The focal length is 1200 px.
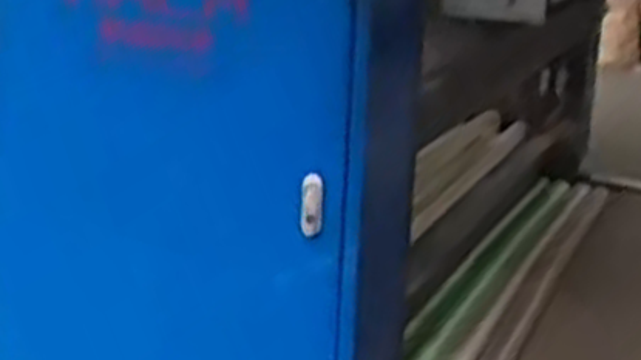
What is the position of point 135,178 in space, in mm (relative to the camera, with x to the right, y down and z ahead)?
(-274, -2, 1776)

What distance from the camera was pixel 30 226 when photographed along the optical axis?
1841 millimetres

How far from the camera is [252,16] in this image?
64.18 inches

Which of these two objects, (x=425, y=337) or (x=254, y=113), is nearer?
(x=254, y=113)

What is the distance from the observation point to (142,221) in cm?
178.6

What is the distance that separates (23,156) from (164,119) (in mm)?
239

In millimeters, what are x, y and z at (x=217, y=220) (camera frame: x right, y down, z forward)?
(-150, 59, 1744)

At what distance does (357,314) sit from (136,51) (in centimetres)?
48.9

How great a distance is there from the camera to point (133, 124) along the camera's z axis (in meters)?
1.75

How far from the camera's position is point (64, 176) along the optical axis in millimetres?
1804

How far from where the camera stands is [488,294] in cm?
245.9

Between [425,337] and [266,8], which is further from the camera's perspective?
[425,337]

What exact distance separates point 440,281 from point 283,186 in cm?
102.2

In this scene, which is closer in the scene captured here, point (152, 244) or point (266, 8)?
point (266, 8)

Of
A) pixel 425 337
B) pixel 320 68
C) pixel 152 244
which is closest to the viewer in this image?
pixel 320 68

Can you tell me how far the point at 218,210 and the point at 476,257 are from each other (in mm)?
1138

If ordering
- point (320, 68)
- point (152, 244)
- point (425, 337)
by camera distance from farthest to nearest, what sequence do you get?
point (425, 337), point (152, 244), point (320, 68)

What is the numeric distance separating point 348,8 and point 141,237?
0.49m

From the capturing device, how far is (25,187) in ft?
5.99

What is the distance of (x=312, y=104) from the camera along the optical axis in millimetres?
1618

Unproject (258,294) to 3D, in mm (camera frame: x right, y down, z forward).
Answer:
(-89, 165, 1728)

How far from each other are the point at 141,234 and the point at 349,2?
0.49 m

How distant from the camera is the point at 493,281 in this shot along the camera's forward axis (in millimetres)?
2556
